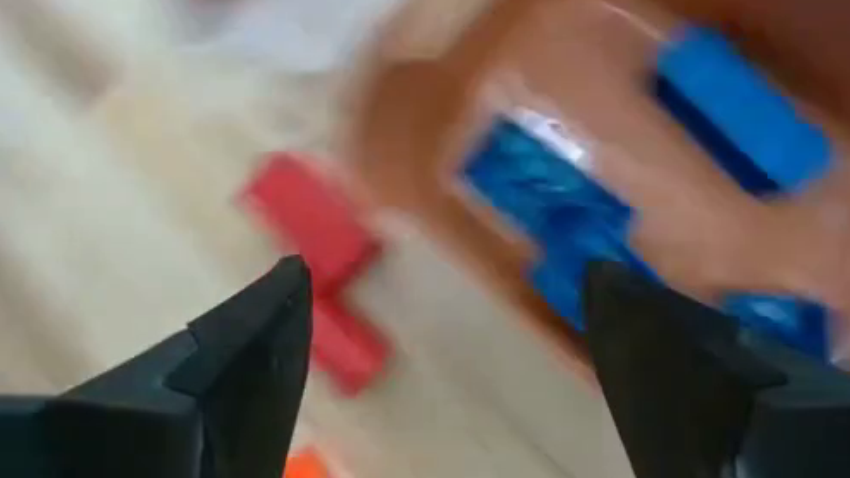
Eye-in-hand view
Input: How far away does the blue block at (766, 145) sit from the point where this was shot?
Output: 7.2 inches or so.
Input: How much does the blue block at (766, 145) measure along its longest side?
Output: About 2.5 inches, I think.
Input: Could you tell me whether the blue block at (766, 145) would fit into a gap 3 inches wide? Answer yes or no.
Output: Yes.
